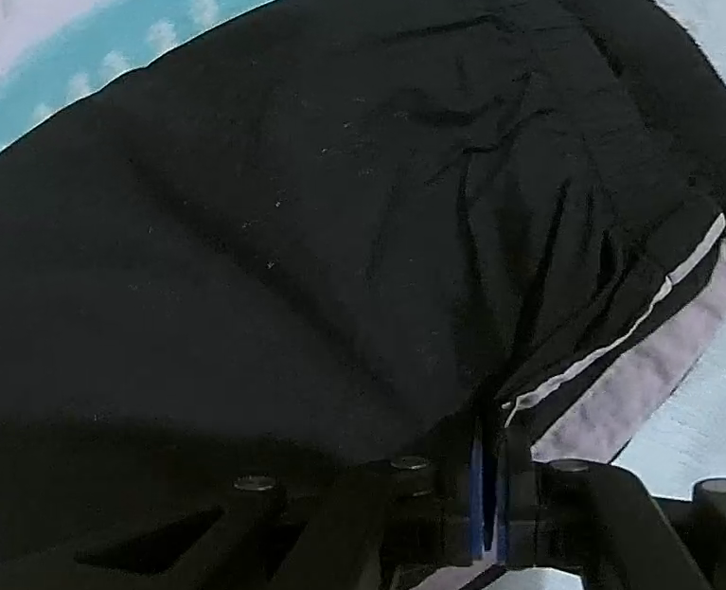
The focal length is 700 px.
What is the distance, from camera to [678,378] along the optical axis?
0.17 metres

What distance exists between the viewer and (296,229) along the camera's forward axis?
0.16 meters

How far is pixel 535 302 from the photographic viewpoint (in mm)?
148

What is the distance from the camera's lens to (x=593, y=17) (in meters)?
0.17

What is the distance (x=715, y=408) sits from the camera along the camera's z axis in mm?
167

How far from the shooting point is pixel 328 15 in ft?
0.58

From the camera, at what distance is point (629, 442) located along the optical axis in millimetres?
169
